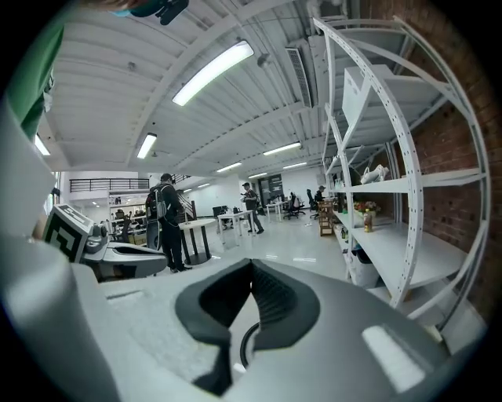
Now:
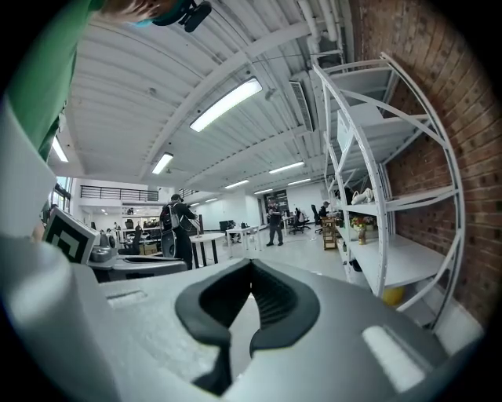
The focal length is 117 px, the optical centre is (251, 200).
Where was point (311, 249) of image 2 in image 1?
[306, 235]
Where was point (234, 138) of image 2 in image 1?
[225, 115]
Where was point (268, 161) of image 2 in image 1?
[262, 142]
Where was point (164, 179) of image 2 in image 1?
[151, 164]
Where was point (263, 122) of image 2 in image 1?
[256, 97]
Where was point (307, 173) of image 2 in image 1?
[303, 157]
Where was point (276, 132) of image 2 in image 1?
[271, 108]
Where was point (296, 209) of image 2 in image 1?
[291, 193]
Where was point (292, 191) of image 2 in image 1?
[287, 176]
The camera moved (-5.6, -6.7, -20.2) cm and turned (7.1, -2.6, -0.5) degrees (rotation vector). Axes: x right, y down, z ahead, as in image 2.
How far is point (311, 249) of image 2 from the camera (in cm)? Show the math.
Same point in image 1: (306, 235)
Lens distortion: too large to triangulate
Depth by eye ≈ 273.1 cm
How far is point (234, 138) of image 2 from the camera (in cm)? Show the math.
Same point in image 1: (225, 115)
Lens distortion: too large to triangulate
Depth by eye ≈ 260.9 cm
